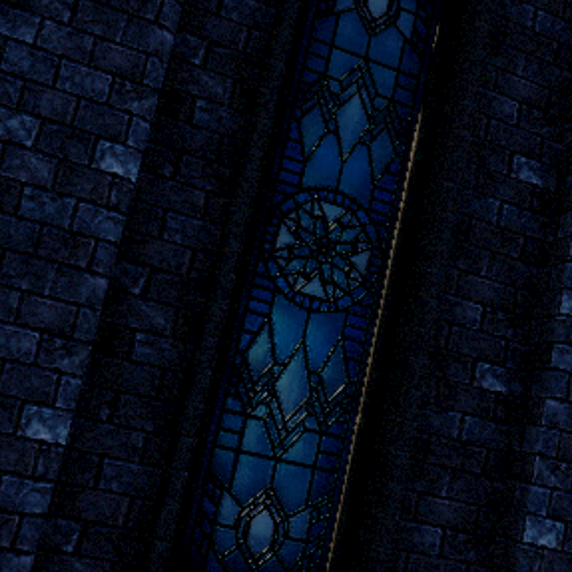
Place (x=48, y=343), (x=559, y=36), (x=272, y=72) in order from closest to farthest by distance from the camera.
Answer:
(x=48, y=343) → (x=272, y=72) → (x=559, y=36)

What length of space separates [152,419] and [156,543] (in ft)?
2.28

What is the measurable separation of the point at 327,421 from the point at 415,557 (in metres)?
1.02

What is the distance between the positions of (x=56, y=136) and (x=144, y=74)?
2.02ft

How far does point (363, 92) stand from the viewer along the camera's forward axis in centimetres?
476

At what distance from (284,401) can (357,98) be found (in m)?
2.23

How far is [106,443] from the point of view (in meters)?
3.56

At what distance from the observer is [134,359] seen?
3682 mm

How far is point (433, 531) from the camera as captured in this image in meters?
4.03

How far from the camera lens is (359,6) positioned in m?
4.86

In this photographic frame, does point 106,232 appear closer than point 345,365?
Yes

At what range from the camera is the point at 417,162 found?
468cm

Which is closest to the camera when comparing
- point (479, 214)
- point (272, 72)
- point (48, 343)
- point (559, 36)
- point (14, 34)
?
point (48, 343)

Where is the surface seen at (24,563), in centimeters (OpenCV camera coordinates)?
(-133, 142, 308)

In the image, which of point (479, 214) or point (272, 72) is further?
point (479, 214)

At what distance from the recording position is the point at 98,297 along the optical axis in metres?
3.43

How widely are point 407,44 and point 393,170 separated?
97 centimetres

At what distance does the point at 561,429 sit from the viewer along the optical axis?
13.4 feet

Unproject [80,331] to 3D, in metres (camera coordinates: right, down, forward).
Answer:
(-1.10, 0.25, 3.35)

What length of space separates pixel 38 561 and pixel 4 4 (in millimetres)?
3039

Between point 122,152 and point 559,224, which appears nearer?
point 122,152

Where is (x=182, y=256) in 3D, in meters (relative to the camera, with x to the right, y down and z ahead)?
(-0.63, -0.17, 3.87)

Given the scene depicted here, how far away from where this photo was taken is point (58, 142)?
349 cm
